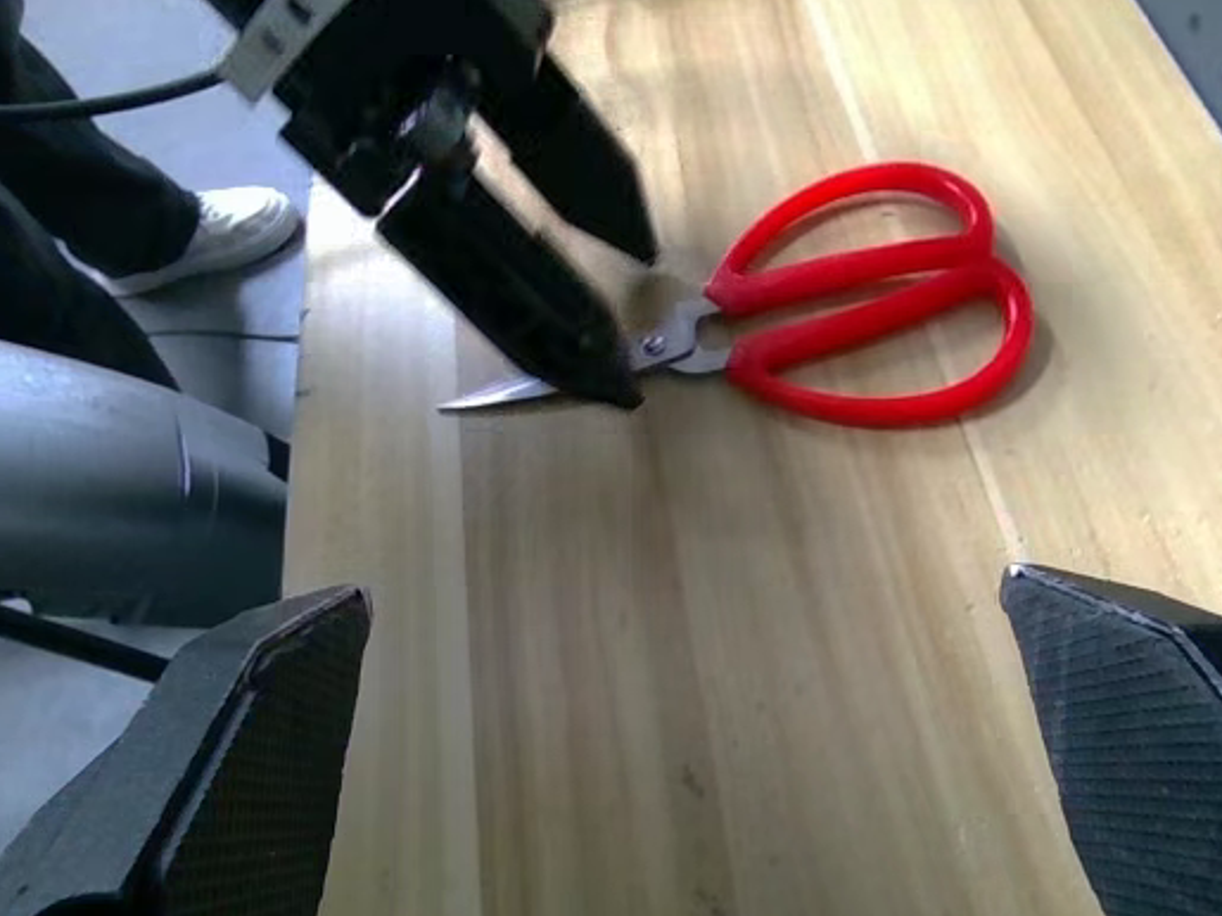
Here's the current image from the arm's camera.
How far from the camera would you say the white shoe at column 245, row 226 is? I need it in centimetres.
131.4 centimetres
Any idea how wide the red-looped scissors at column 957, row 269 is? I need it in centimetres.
8.8 centimetres
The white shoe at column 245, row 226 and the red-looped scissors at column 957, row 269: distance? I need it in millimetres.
1270 millimetres
